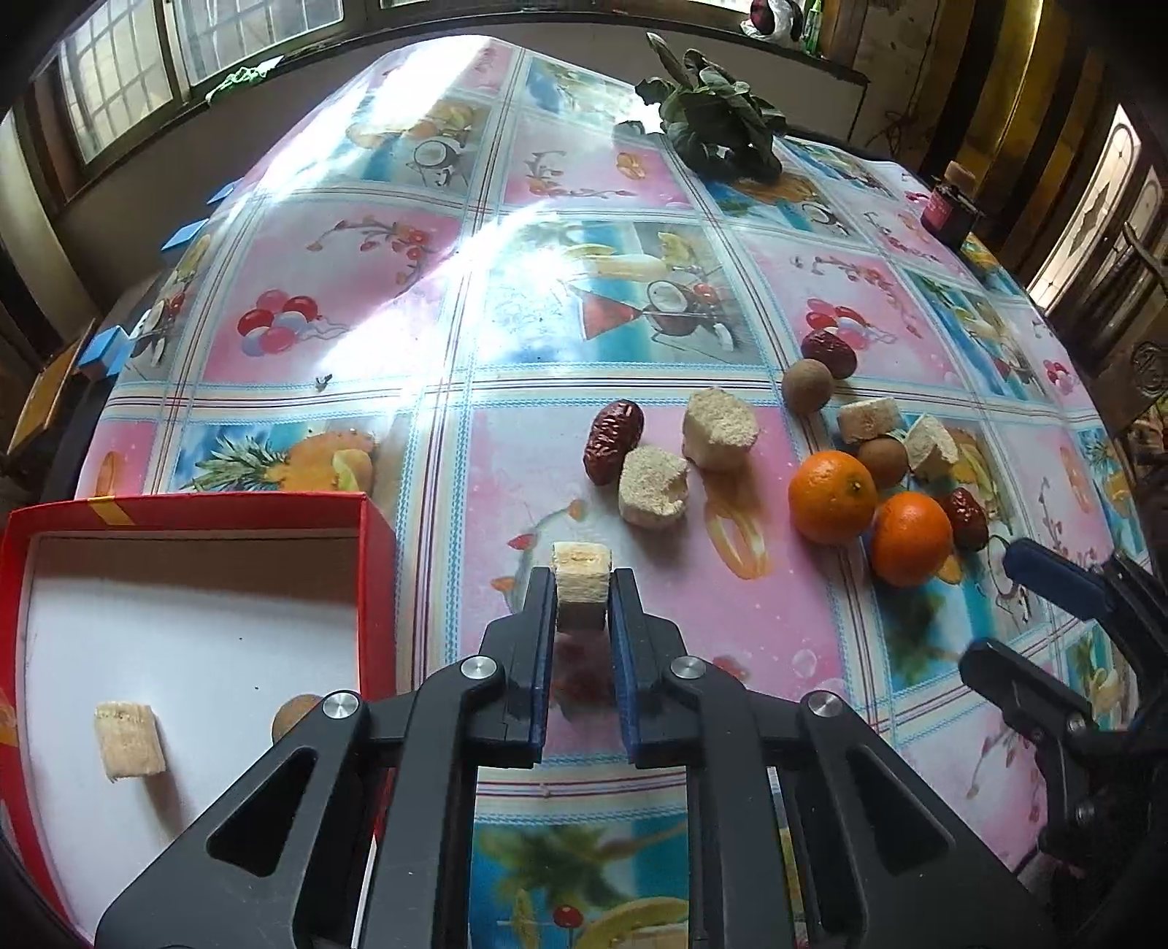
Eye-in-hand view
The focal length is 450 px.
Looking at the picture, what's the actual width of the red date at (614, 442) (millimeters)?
Maybe 16 millimeters.

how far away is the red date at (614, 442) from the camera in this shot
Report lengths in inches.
I'd say 5.9 inches.

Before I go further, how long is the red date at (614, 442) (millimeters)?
Approximately 32 millimeters.

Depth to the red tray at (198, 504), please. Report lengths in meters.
Approximately 0.114 meters.

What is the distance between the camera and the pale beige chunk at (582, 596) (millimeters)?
Its depth is about 111 millimeters.

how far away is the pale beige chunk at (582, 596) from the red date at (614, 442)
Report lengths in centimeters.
About 5.8 centimeters, straight-line.

